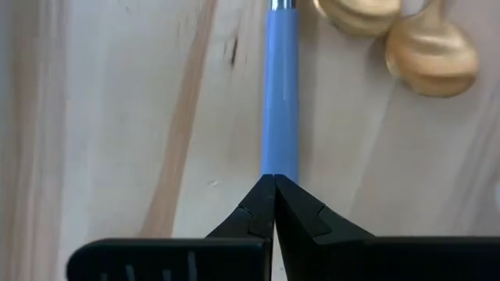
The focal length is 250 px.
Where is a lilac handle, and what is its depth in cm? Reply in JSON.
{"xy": [280, 122], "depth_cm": 10.9}
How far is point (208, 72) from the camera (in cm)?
11.2
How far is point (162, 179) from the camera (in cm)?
12.2
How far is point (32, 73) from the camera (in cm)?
11.1
